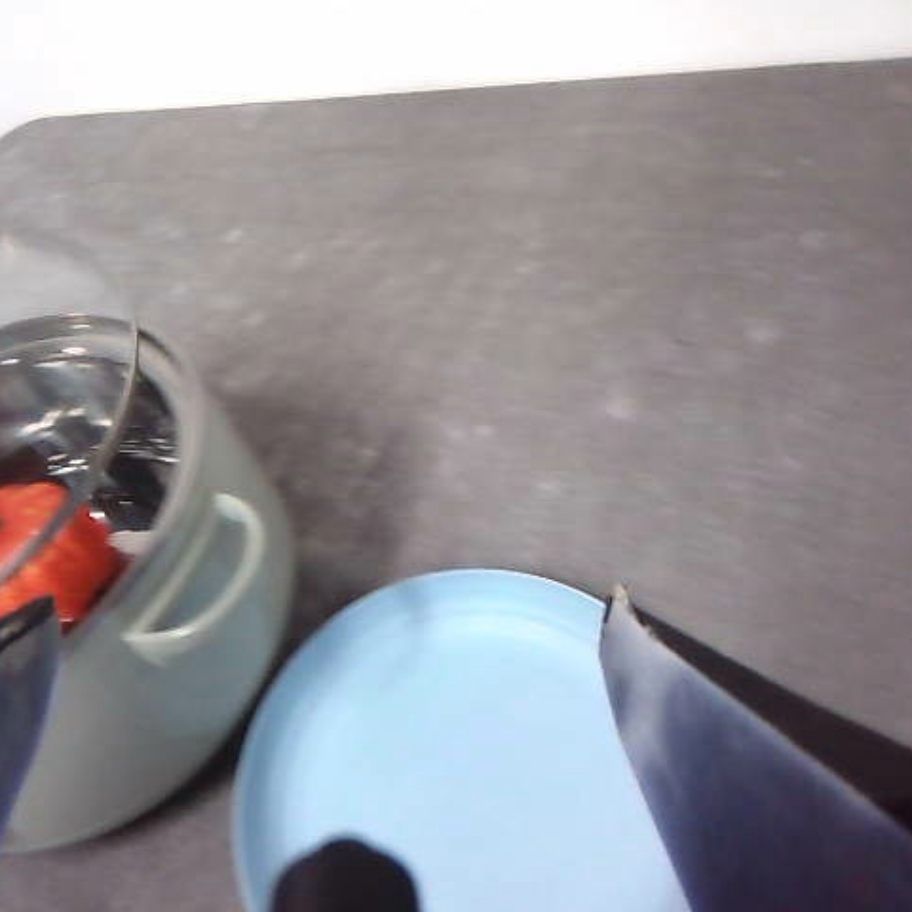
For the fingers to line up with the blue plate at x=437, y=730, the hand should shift 4.9 cm to the right.
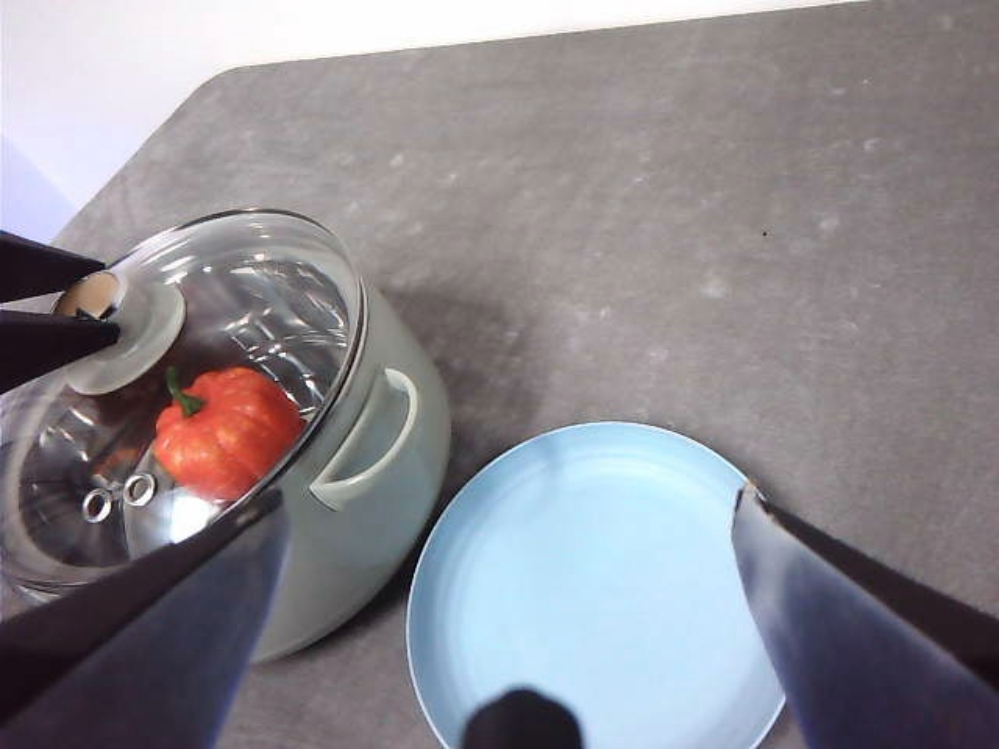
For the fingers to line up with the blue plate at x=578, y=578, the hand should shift 3.7 cm to the right.
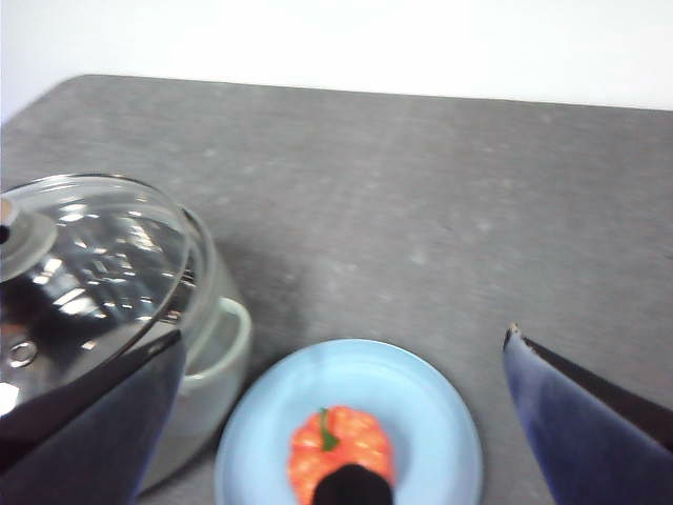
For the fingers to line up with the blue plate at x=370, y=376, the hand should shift 2.4 cm to the right.
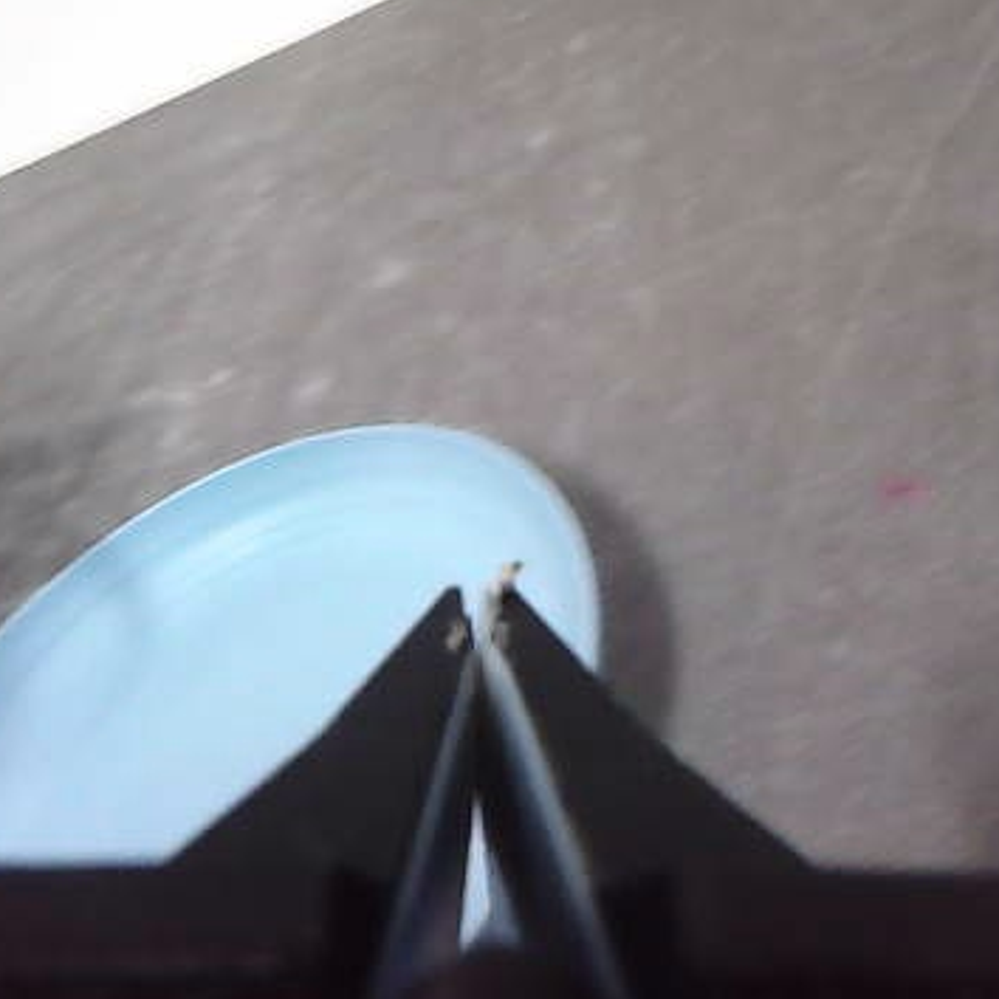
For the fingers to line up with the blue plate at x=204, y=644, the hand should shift 7.6 cm to the left.
